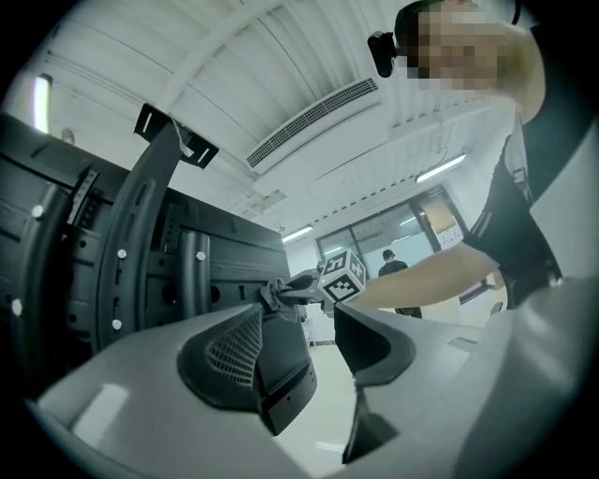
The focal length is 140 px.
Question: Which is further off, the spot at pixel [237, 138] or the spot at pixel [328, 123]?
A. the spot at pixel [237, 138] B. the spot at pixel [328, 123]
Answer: A. the spot at pixel [237, 138]

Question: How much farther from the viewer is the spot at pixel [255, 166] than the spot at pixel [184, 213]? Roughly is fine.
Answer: 3 ft

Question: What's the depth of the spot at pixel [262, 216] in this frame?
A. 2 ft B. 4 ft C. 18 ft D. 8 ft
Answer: D. 8 ft

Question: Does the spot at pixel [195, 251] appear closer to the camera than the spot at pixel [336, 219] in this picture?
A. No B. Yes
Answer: B. Yes

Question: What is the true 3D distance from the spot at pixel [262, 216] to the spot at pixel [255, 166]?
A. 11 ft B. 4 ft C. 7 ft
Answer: B. 4 ft

